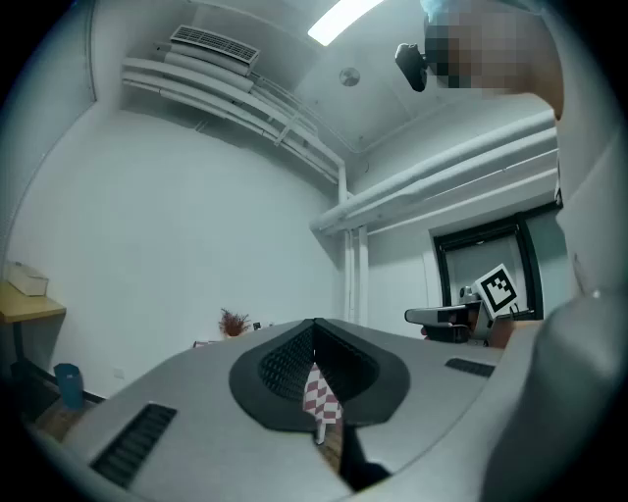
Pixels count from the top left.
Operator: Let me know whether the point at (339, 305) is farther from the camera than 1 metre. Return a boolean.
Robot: True
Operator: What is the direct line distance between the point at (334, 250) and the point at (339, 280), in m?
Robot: Approximately 0.41 metres.
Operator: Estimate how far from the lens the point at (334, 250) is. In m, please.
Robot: Approximately 1.96 metres.
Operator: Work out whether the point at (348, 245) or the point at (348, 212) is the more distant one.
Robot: The point at (348, 245).
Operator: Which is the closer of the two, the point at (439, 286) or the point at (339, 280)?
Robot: The point at (439, 286).
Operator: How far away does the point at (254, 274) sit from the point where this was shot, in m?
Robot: Approximately 1.23 metres.
